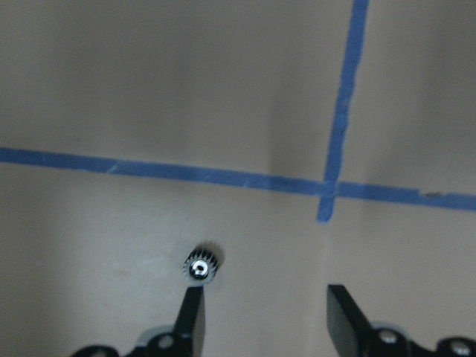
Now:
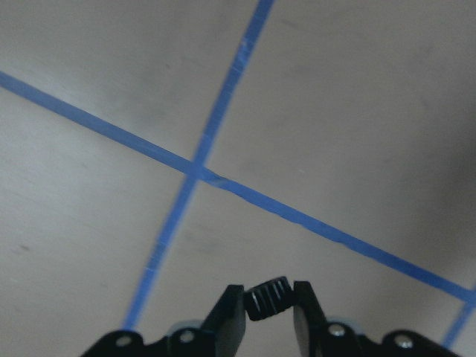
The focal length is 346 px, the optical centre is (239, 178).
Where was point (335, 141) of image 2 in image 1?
out of view
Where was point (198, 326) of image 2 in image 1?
on the gripper
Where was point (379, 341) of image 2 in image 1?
on the gripper
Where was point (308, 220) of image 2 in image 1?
out of view
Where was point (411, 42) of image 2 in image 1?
out of view
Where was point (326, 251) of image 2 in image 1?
out of view
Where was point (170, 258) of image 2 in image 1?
out of view
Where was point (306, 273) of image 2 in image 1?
out of view
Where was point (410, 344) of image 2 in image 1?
on the gripper
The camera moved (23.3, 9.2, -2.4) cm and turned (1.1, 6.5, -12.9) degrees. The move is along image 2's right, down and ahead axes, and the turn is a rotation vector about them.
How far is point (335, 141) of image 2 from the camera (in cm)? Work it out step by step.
In image 1: out of view, so can't triangulate
Depth ≈ 25.4 cm
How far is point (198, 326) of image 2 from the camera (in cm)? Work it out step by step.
In image 1: it moves with the camera, so can't triangulate
Depth ≈ 11.2 cm
